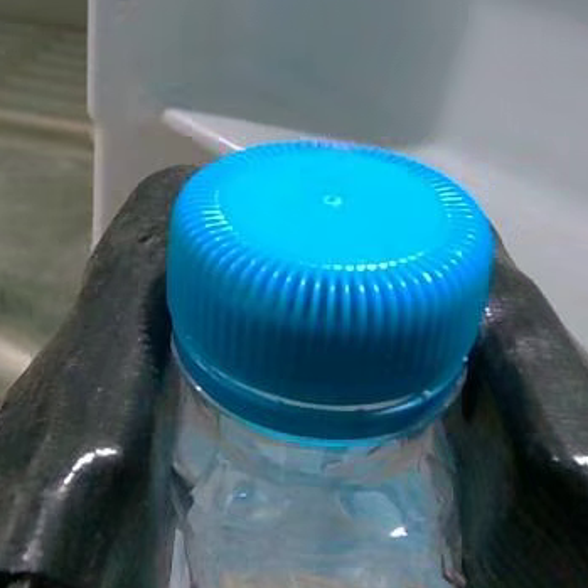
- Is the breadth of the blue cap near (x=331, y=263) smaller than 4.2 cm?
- yes
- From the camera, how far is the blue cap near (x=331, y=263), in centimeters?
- It's about 5.8 cm away.
